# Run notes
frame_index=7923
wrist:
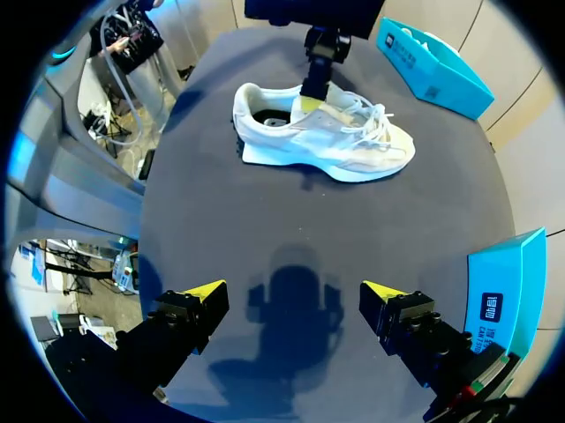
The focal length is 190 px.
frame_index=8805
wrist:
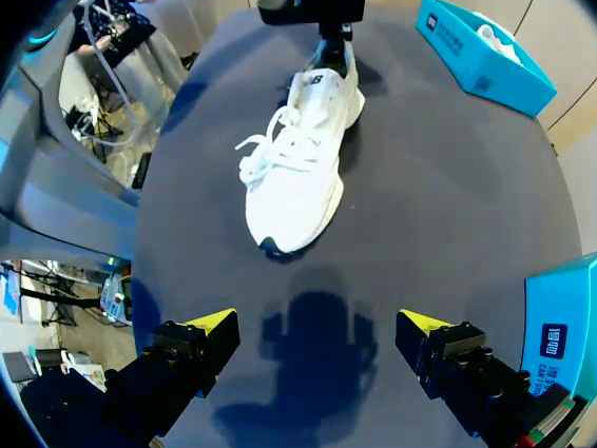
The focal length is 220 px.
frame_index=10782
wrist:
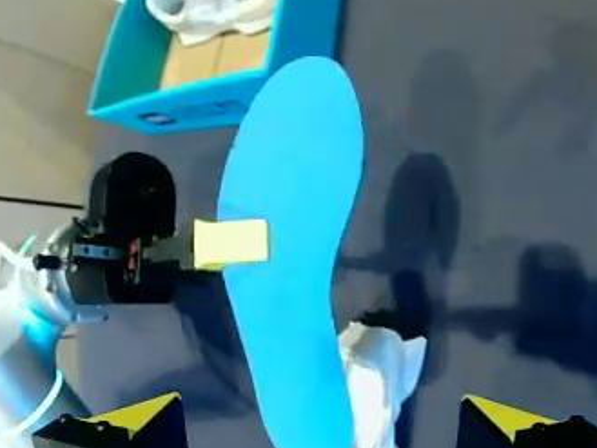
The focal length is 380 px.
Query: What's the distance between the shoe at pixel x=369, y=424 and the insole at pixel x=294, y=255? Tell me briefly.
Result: Straight line: 238 mm.
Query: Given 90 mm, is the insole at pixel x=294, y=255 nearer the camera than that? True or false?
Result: false
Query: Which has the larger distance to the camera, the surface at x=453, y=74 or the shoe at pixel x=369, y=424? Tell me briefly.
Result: The surface at x=453, y=74, it's more distant.
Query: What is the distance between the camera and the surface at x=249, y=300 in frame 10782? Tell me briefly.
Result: It's roughly 210 mm from the lens.
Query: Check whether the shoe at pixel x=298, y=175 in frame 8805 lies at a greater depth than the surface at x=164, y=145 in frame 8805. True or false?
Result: false
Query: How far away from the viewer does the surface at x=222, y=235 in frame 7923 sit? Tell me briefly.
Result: Looks like 266 mm.
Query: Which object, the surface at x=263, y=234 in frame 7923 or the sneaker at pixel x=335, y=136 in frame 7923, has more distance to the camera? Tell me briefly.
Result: The surface at x=263, y=234 in frame 7923, it's more distant.
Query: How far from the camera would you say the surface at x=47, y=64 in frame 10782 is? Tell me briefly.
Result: That's 1387 mm.
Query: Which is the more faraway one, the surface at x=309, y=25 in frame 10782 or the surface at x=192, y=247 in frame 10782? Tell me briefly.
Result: Probably the surface at x=309, y=25 in frame 10782.
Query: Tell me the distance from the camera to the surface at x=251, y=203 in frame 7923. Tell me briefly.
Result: I'd estimate 277 mm.
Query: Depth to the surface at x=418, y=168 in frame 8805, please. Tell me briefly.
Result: 281 mm or so.
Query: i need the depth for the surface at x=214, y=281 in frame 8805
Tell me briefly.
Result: Around 265 mm.
